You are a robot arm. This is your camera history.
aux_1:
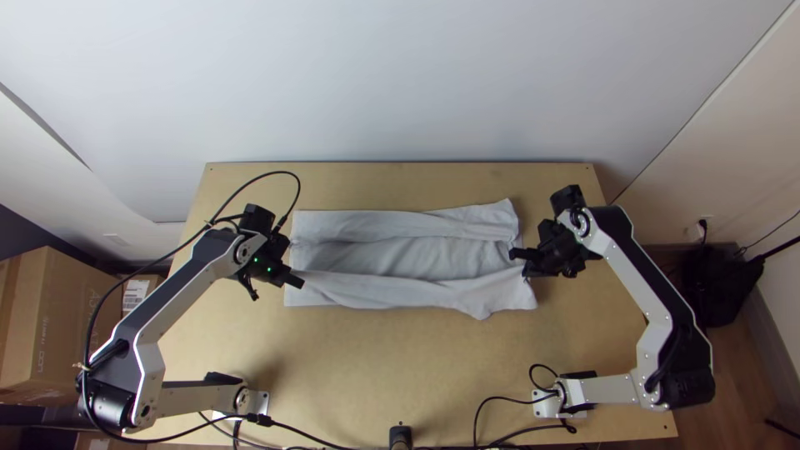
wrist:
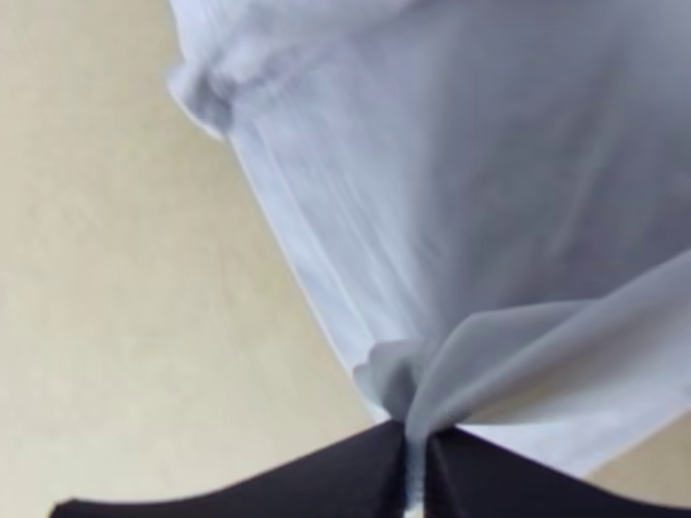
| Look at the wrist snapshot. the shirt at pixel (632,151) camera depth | 0.17 m |
